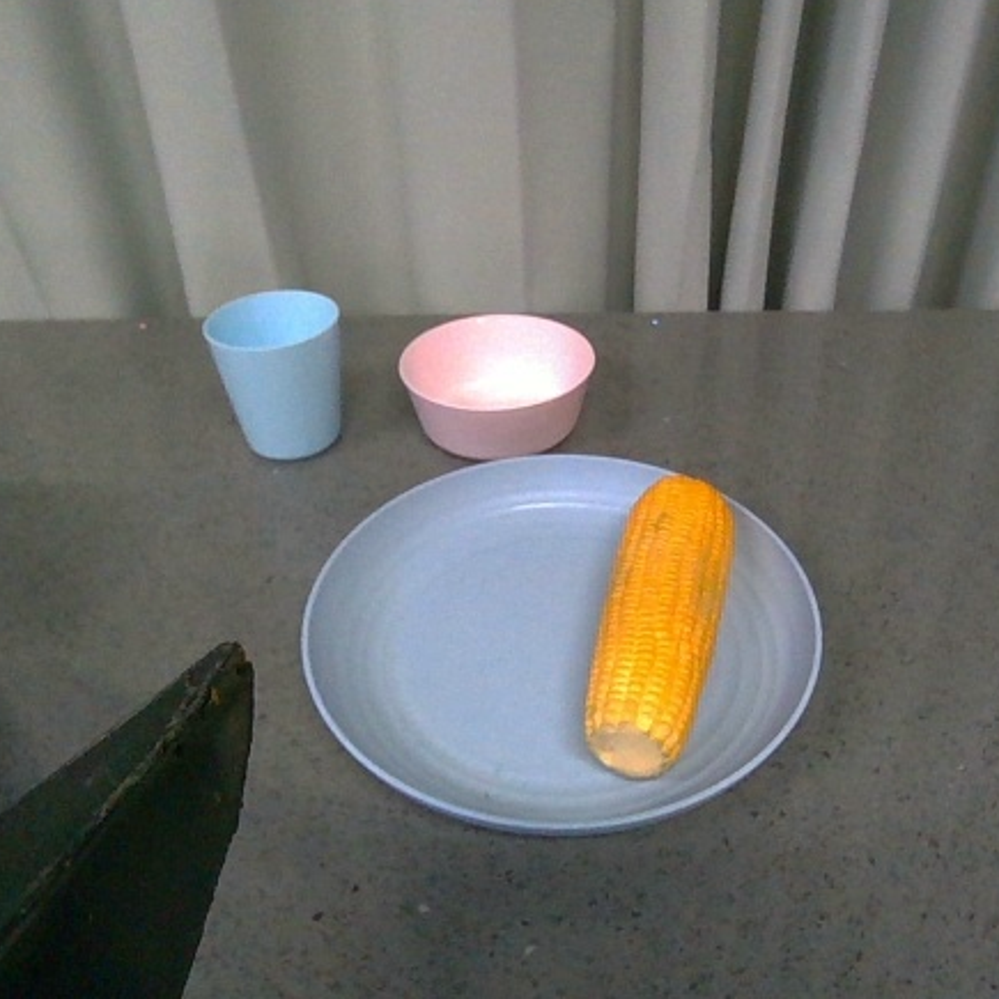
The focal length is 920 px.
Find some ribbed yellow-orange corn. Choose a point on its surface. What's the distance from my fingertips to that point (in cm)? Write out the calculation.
Where the fingertips would meet: at (623, 663), depth ≈ 10.0 cm
Ribbed yellow-orange corn: at (676, 552), depth ≈ 39.9 cm
Ahead = object depth - fingertip depth = 39.9 - 10.0 = 29.9 cm
Right of the fingertips ≈ 4.6 cm
Down from the fingertips ≈ 1.8 cm
Straight-line distance = √(ahead² + right² + down²) = √(29.9² + 4.6² + 1.8²) = 30.3 cm
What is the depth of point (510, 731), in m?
0.38
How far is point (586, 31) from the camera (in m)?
0.62
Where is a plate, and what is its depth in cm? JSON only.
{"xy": [451, 618], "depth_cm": 43.0}
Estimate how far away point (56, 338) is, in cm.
69.1
